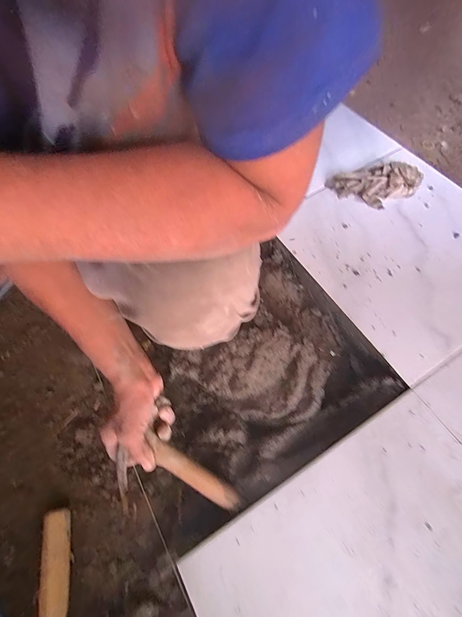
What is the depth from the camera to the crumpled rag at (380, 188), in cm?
57.7
